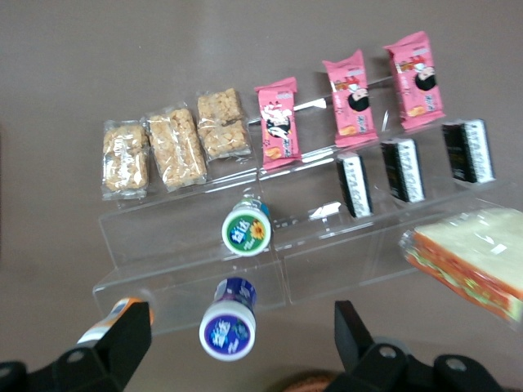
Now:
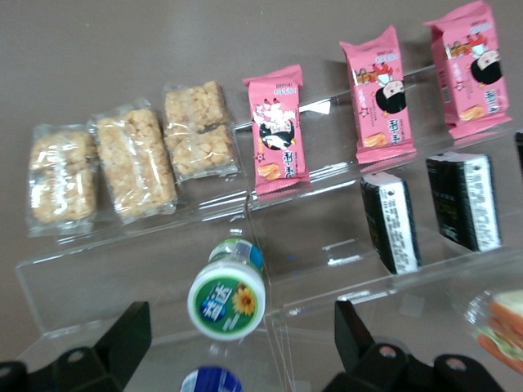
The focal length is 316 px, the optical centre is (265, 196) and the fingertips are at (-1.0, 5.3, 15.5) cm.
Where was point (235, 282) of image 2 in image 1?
[252, 218]
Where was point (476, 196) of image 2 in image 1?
[406, 165]
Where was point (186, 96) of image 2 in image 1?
[213, 99]
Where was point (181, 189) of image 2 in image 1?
[208, 167]
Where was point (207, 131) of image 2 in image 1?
[229, 125]
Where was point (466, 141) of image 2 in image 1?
[412, 131]
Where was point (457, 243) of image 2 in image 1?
[398, 199]
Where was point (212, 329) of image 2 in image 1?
[237, 249]
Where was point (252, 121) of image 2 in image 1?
[261, 117]
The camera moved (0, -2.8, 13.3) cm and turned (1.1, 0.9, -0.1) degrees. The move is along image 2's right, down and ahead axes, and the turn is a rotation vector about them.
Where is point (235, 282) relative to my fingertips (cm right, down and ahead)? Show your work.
In image 1: (252, 218)
Lens distortion: small
With the camera's turn undone = (252, 218) rotated by (-1.1, -0.9, 0.1) degrees = (247, 224)
Parallax in y = 224 - 282 = -58 px
Pixels from centre = 224 - 196 = 28 px
Depth = (focal length * move down - pixels from centre * move ahead) / parallax = (316 * (-2.8) - 28 * 13.3) / (-58) = (-884.8 - 372.4) / (-58) = -1257.2 / (-58) = 21.7 cm
Right of the camera = (x - centre x) * depth / focal length = (235 - 265) * 21.7 / 316 = -2.1 cm
Down from the camera = (y - centre y) * depth / focal length = (282 - 196) * 21.7 / 316 = 5.9 cm
Offset = (right, down, depth) - fingertips = (-2.1, 5.9, 21.7) - (-1.0, 5.3, 15.5) = (-1.1, 0.6, 6.2) cm
Between the fingers? no
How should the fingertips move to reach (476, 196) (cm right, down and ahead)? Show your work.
In image 1: (406, 165)
Lens distortion: small
With the camera's turn undone = (406, 165) rotated by (-1.1, -0.9, 0.1) degrees = (400, 172)
Parallax in x = 400 - 476 = -76 px
Pixels from centre = 400 - 265 = 135 px
Depth = (focal length * move right - pixels from centre * move ahead) / parallax = (316 * 0 - 135 * 13.3) / (-76) = (0 - 1795.5) / (-76) = -1795.5 / (-76) = 23.6 cm
Right of the camera ≈ 15.9 cm
Down from the camera ≈ 0.0 cm
Offset = (right, down, depth) - fingertips = (15.9, 0.0, 23.6) - (-1.0, 5.3, 15.5) = (16.9, -5.3, 8.1) cm
Between the fingers? no
